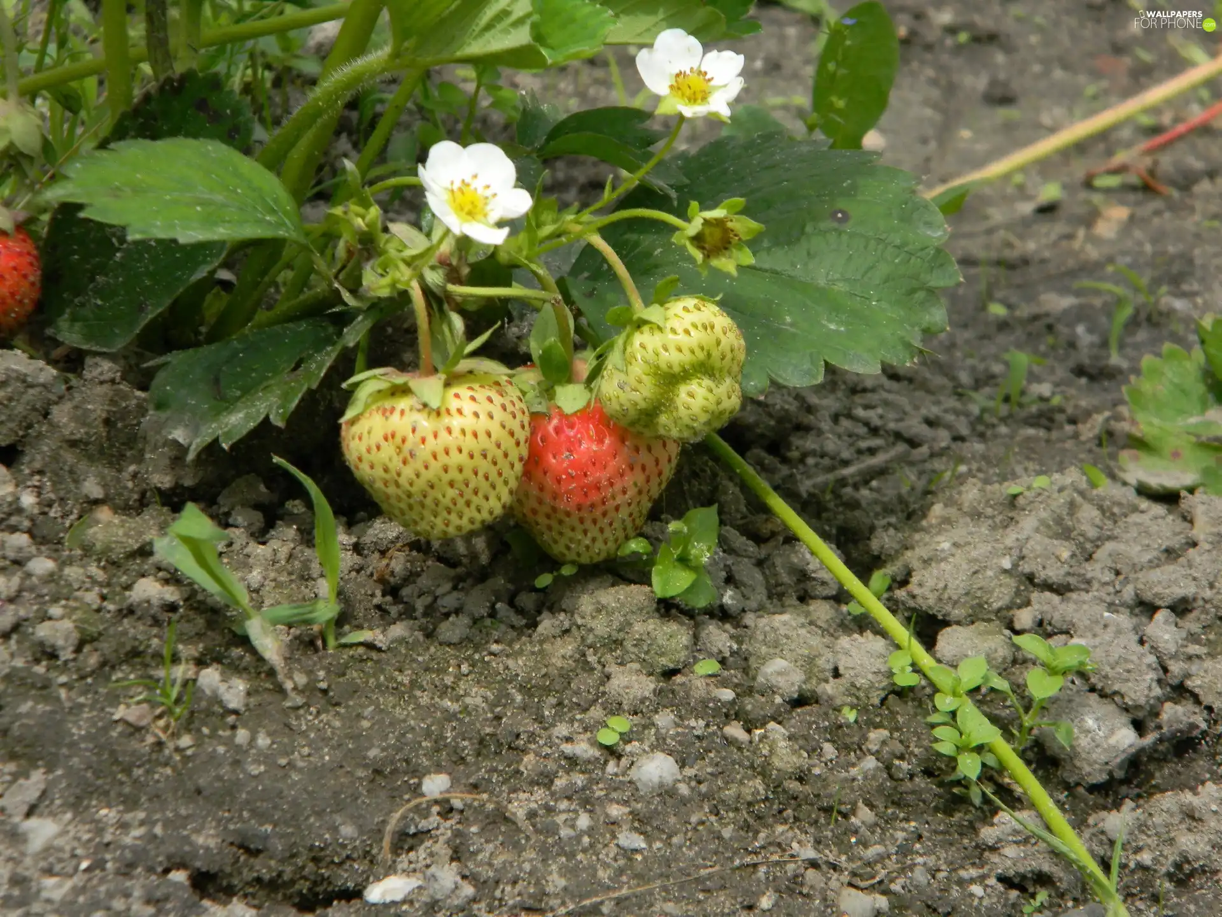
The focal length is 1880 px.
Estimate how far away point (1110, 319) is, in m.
0.47
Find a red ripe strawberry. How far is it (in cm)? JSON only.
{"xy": [589, 483], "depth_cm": 33.9}
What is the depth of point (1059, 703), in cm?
34.0
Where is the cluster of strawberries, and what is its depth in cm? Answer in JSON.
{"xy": [554, 447], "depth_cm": 34.0}
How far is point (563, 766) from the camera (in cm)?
32.1
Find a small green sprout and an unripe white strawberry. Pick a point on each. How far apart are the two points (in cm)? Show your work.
Small green sprout: at (168, 685), depth: about 31.1 cm
Unripe white strawberry: at (440, 451), depth: about 32.1 cm
Difference across the image: about 5.8 cm
Depth difference = 32.1 - 31.1 = 1.0 cm
Distance = sqrt(difference across the image^2 + depth difference^2) = sqrt(5.8^2 + 1.0^2) = 5.9 cm
